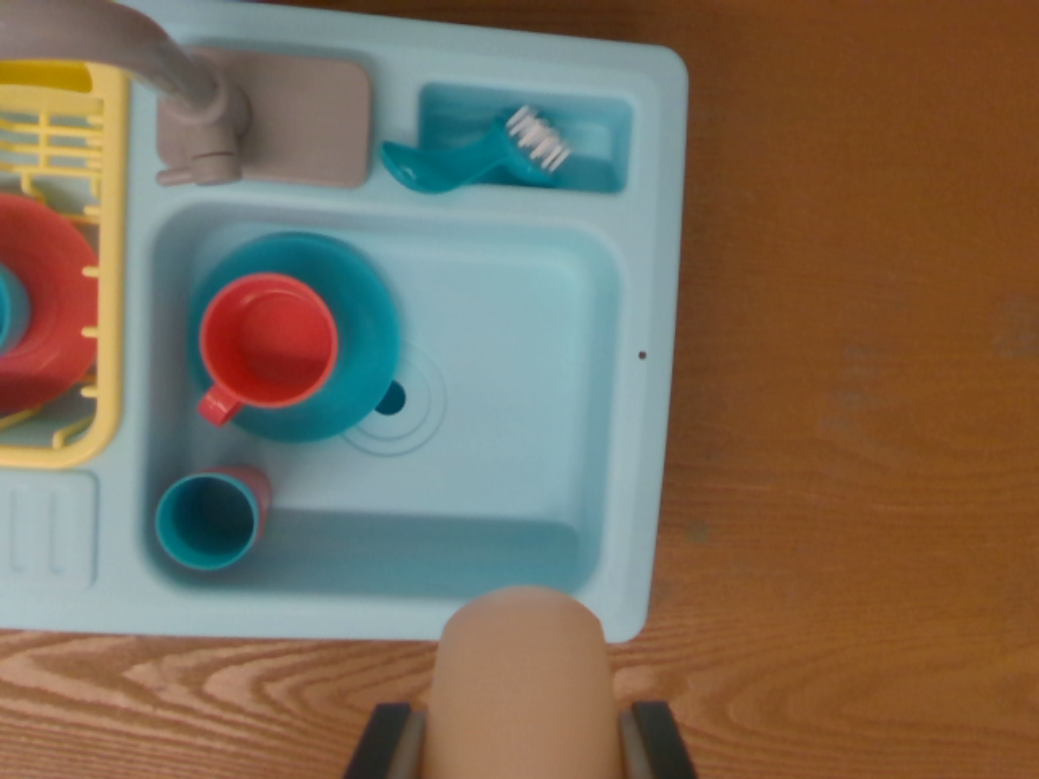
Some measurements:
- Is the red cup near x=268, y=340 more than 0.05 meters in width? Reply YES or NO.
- YES
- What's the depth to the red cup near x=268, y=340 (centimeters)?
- Somewhere near 47.7 centimeters.
